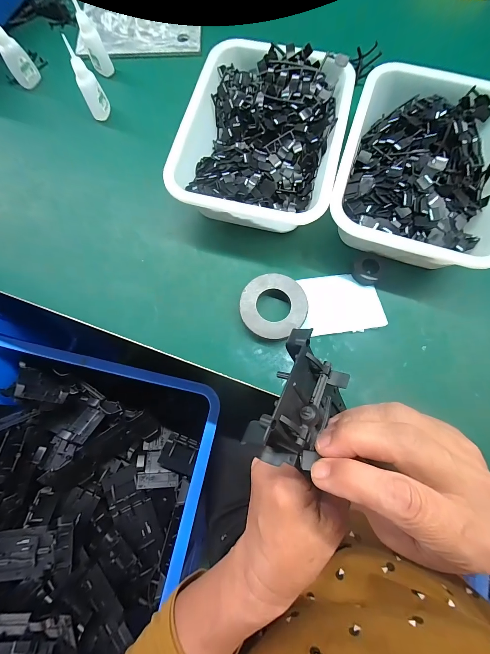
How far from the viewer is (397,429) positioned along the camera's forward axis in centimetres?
13.4

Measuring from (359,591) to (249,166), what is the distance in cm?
47.4

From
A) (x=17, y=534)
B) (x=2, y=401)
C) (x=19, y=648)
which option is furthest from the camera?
(x=2, y=401)

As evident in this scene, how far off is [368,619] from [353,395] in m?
0.180

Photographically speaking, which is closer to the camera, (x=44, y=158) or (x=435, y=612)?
(x=435, y=612)

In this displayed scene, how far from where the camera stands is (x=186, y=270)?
336 mm

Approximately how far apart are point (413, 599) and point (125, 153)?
2.035 feet

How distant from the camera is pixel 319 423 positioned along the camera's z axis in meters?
0.179

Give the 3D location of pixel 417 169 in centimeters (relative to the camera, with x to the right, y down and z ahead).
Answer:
(19.0, -17.3, 29.4)

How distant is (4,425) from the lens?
47.8cm

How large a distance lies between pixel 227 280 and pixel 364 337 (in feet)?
0.572

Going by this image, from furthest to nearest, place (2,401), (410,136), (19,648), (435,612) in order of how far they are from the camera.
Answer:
1. (2,401)
2. (19,648)
3. (410,136)
4. (435,612)

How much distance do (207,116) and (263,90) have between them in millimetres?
83

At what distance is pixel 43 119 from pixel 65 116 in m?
0.035

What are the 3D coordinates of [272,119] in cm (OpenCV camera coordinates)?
(3.5, -26.4, 34.0)

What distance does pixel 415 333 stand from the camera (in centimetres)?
31.0

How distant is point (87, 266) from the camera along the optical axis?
334 mm

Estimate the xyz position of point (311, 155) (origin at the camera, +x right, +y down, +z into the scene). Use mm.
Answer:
(85, -219, 342)

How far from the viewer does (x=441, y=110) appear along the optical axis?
0.312 m

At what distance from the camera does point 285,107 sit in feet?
1.114

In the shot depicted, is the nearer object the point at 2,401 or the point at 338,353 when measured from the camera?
the point at 338,353

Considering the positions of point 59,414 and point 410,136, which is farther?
point 59,414

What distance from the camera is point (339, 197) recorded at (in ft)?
0.935
